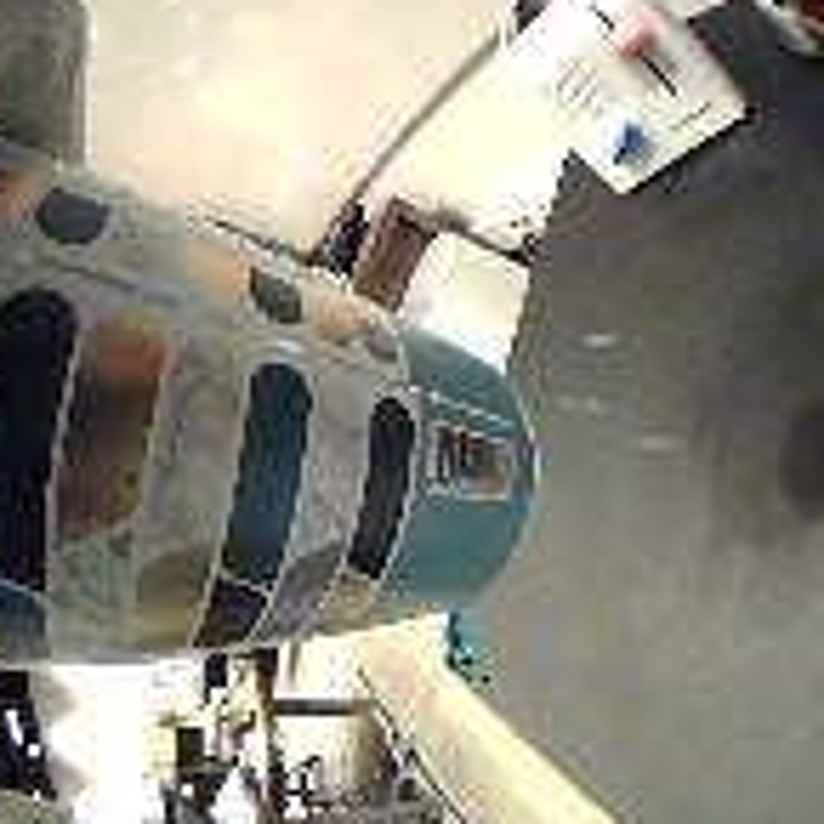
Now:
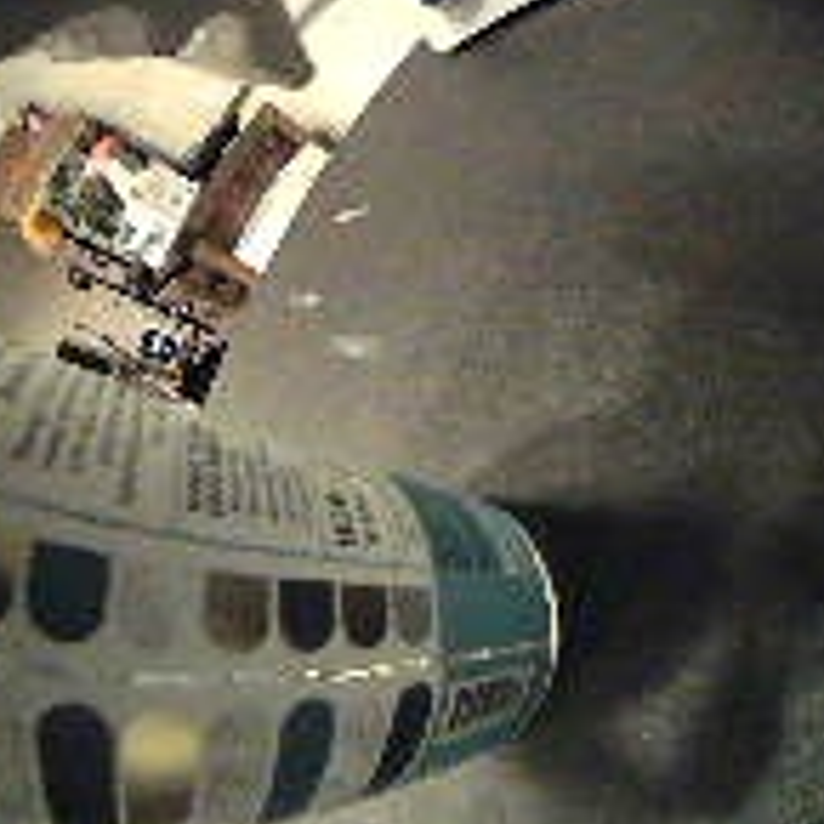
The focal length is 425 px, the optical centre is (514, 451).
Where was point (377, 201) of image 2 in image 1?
[628, 335]
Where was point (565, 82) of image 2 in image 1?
[757, 257]
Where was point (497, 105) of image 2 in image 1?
[708, 267]
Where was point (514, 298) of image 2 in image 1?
[776, 421]
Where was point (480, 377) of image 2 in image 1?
[767, 465]
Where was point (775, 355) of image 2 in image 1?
out of view
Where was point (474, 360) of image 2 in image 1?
[761, 456]
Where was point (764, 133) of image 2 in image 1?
out of view
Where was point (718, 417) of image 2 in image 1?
out of view
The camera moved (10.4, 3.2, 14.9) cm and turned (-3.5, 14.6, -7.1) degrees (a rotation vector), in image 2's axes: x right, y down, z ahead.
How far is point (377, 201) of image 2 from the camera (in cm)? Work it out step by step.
Same point in image 1: (628, 335)
Lens distortion: too large to triangulate
Depth by eye: about 23.1 cm
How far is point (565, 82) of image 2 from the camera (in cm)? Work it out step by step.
Same point in image 1: (757, 257)
Lens distortion: too large to triangulate
Depth by eye: about 16.5 cm
